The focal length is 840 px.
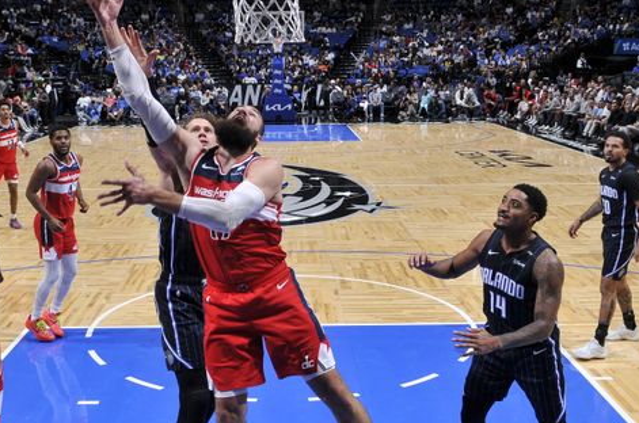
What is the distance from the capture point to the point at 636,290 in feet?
27.3

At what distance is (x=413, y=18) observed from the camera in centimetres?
3594

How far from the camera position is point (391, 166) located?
671 inches

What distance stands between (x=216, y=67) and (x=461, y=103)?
1039cm

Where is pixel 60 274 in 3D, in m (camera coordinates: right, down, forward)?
(-2.15, 0.52, 6.90)

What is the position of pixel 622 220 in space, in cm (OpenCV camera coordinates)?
(223, 6, 636)

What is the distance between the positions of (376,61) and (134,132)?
35.5 ft

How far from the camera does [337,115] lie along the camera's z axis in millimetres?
28949

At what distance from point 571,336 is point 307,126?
64.9ft

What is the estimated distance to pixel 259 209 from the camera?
3.47 metres

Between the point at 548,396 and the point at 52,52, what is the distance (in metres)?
32.0

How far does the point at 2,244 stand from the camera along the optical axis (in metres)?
10.3

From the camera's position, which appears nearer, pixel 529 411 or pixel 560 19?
pixel 529 411

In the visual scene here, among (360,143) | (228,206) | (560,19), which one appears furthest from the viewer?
(560,19)

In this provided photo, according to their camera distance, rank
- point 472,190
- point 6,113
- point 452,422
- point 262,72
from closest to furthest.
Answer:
point 452,422 → point 6,113 → point 472,190 → point 262,72

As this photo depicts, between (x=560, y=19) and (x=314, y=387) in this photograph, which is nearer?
(x=314, y=387)

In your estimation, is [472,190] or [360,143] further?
[360,143]

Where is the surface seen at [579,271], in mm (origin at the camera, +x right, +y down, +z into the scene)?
(2693, 625, 8899)

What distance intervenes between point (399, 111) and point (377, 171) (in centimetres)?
1323

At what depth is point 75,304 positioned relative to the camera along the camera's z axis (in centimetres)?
773

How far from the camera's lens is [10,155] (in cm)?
1141

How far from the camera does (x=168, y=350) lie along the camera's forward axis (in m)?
4.23

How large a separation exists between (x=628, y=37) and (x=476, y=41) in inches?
237
